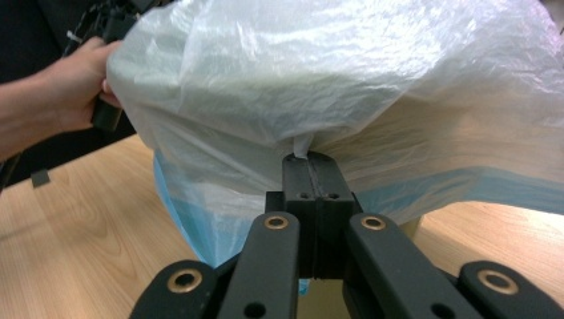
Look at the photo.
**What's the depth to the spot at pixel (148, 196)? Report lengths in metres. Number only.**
0.371

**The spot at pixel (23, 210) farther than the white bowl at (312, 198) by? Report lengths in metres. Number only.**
not visible

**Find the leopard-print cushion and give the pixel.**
no leopard-print cushion in view

